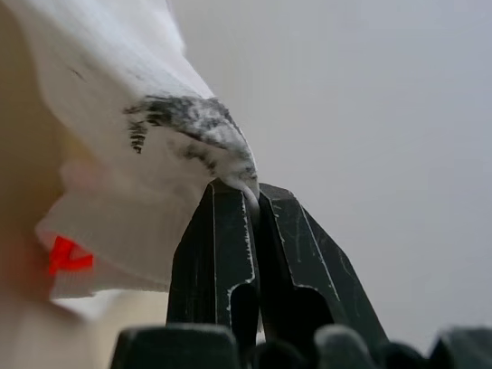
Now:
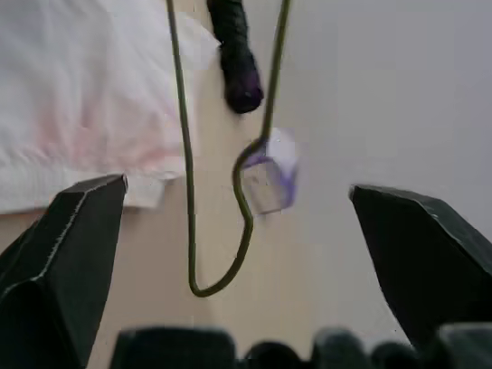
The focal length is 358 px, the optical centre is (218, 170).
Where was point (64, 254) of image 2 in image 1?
on the gripper
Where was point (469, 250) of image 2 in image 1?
on the gripper
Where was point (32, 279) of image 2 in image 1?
on the gripper
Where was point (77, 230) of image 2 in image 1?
on the gripper
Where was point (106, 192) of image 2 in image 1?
on the gripper
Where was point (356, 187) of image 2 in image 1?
on the gripper
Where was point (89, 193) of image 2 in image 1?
on the gripper
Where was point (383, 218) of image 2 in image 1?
on the gripper
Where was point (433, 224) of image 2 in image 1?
on the gripper
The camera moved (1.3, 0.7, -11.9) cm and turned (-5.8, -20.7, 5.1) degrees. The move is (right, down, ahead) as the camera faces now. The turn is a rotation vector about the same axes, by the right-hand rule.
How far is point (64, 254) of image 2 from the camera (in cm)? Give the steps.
Match in image 1: it moves with the camera, so can't triangulate
Depth by eye ≈ 6.2 cm
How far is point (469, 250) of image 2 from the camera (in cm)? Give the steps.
Match in image 1: it moves with the camera, so can't triangulate
Depth by eye ≈ 6.2 cm
